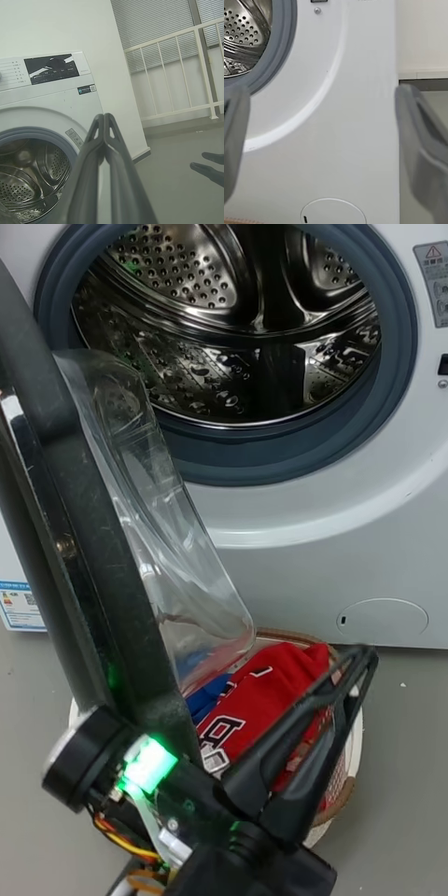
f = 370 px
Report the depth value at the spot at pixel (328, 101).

About 20.7 in.

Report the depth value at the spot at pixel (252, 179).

About 24.7 in.

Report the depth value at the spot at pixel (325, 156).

About 23.0 in.

